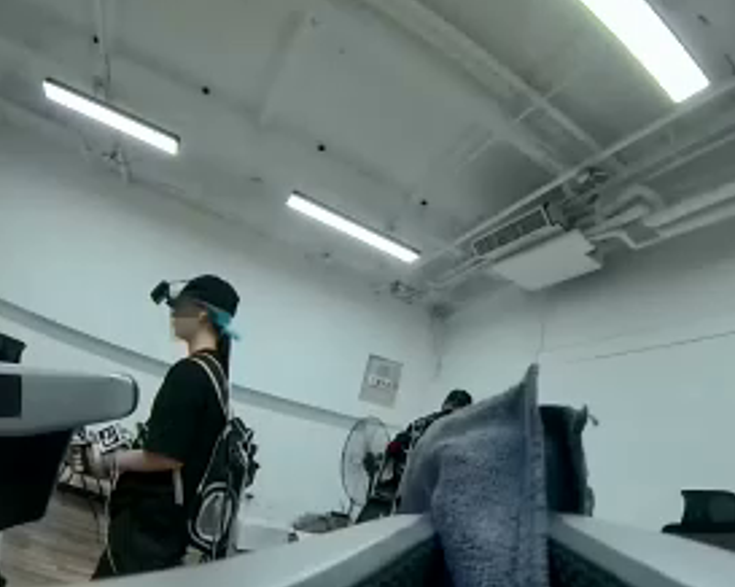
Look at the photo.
> Pixel (372, 44) or pixel (321, 319): which one is farther away from the camera?
Pixel (321, 319).
> Say the depth of pixel (720, 257).
2.08 metres.
> I need to know which of pixel (146, 329) and pixel (728, 28) is farther from the camera.
Pixel (146, 329).
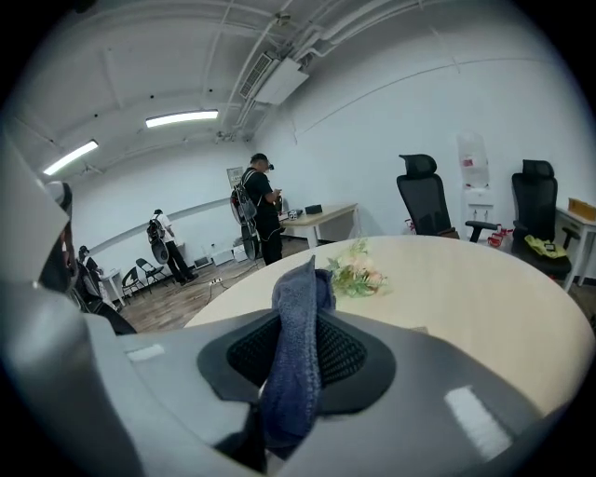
> Pixel (415, 306) or pixel (275, 136): which one is farther away from the camera?
Pixel (275, 136).
> Say the depth of pixel (293, 193).
3.01 metres.
> I need to know which of pixel (307, 183) and pixel (200, 306) is farther from the camera.
Pixel (307, 183).
